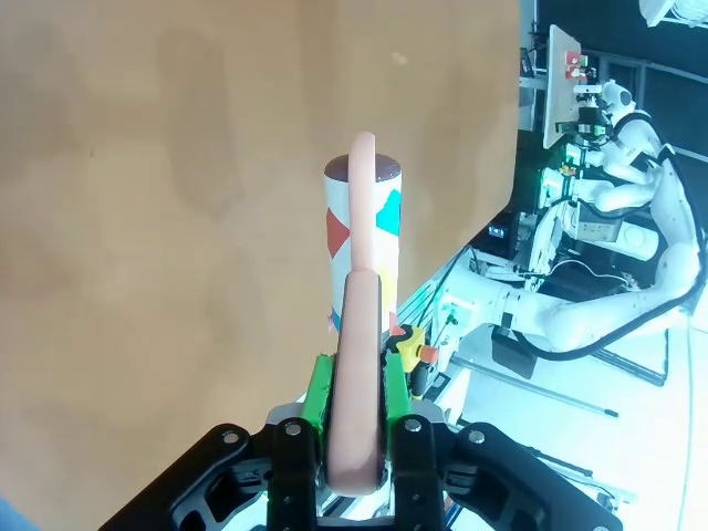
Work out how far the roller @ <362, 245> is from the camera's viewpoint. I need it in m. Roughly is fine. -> The camera is 0.18 meters from the roller @ <362, 245>.
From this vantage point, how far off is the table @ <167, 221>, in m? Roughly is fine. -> The camera is 0.28 meters from the table @ <167, 221>.
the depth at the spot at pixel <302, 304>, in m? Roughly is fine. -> Somewhere near 0.44 meters.
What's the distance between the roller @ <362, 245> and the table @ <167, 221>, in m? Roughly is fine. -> It comes to 0.18 meters.
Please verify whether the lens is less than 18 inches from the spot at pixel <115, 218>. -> Yes.
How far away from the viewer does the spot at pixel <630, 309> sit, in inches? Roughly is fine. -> About 30 inches.
